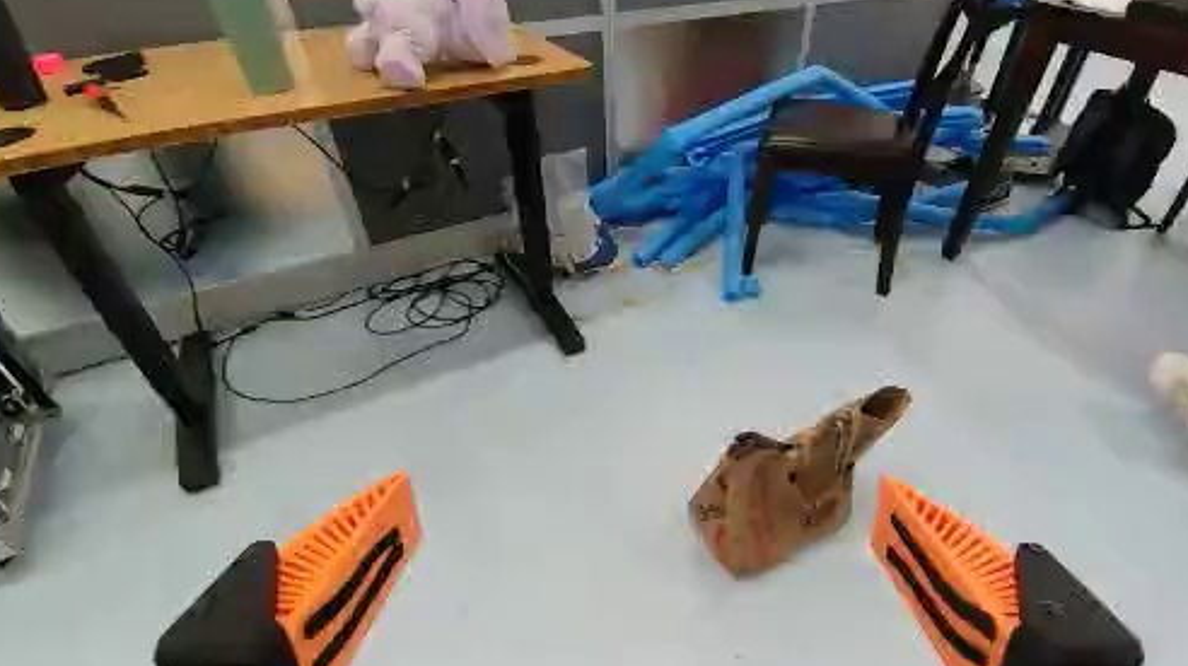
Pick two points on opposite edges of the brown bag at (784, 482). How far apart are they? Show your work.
True size ~ 42.8 cm
Edges: (701, 532), (901, 414)
Size in pixels = sqrt((901 - 701)**2 + (532 - 414)**2) = 232 px
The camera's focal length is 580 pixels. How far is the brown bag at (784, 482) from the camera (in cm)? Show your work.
Depth = focal length * true size / size in pixels = 580 * 42.8 / 232 = 107.0 cm
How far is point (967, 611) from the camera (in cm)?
13.0
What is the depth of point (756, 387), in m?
1.477
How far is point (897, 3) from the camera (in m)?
2.218
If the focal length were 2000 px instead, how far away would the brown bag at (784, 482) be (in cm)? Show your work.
Depth = focal length * true size / size in pixels = 2000 * 42.8 / 232 = 369.0 cm
